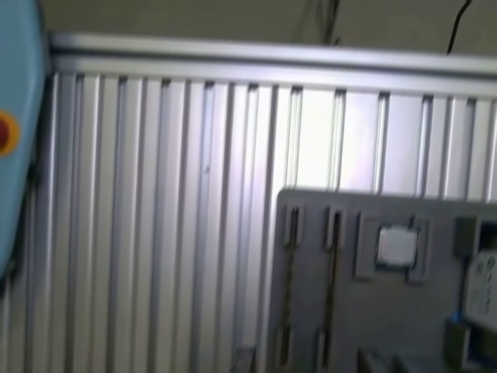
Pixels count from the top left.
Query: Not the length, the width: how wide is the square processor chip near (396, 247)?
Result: 33 millimetres.
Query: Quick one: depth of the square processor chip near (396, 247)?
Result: 336 millimetres.
